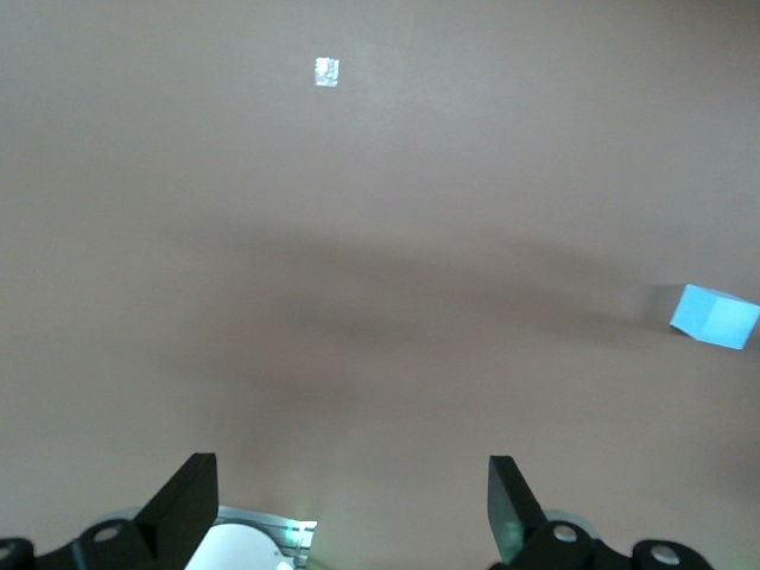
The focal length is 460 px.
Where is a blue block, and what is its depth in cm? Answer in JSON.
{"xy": [714, 317], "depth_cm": 56.3}
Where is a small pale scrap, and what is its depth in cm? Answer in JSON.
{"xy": [325, 65], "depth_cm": 52.1}
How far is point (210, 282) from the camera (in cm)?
60.2
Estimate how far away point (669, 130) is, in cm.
55.0
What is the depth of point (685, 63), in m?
0.526
